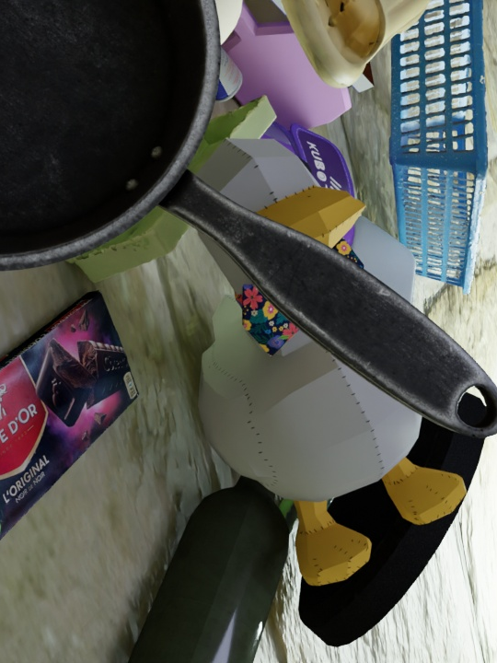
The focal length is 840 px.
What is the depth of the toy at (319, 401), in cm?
51.4
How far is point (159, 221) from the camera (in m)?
0.491
